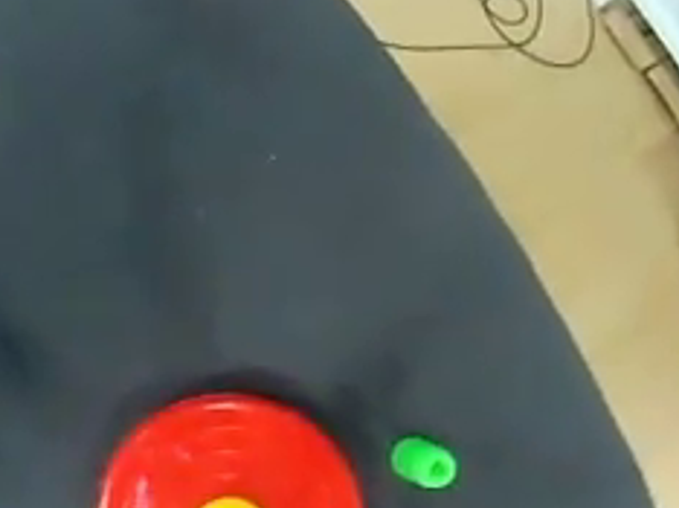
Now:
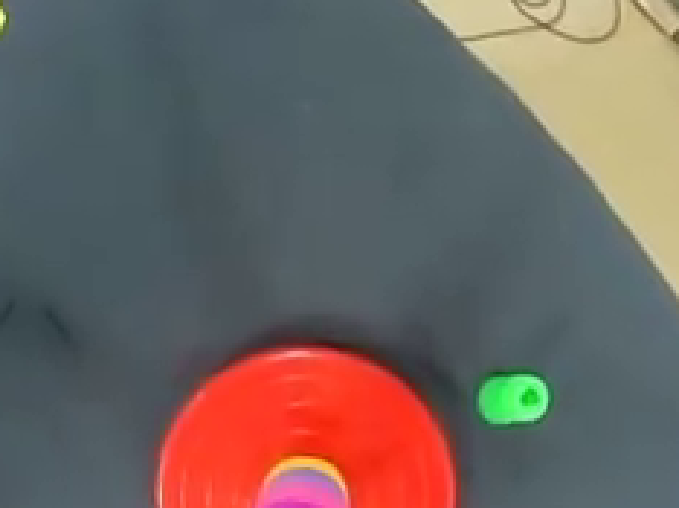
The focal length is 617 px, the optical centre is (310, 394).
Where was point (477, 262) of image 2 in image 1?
[408, 332]
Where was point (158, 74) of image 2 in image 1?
[128, 108]
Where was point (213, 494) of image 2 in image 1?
out of view
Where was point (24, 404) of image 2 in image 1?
out of view
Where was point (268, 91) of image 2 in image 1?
[233, 141]
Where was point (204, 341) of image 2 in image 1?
[148, 382]
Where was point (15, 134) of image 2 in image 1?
out of view
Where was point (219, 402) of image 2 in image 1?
[158, 445]
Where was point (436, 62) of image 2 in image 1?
[399, 128]
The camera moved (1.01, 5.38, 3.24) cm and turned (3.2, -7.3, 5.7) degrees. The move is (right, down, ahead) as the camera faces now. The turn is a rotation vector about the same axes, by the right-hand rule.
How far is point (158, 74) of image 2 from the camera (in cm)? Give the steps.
Same point in image 1: (128, 108)
Lens distortion: too large to triangulate
Estimated depth ≈ 36.9 cm
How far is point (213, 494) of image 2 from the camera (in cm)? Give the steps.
Same point in image 1: out of view, so can't triangulate
Estimated depth ≈ 33.6 cm
